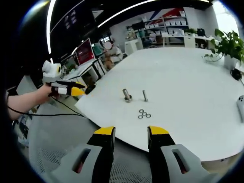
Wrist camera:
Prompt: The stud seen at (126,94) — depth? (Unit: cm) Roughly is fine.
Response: 36

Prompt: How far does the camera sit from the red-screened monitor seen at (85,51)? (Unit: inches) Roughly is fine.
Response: 28

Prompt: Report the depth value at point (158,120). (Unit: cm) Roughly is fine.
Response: 26

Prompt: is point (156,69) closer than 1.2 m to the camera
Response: yes

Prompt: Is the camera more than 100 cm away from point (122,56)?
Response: yes

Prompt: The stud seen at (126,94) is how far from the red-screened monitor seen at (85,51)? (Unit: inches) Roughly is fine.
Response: 29

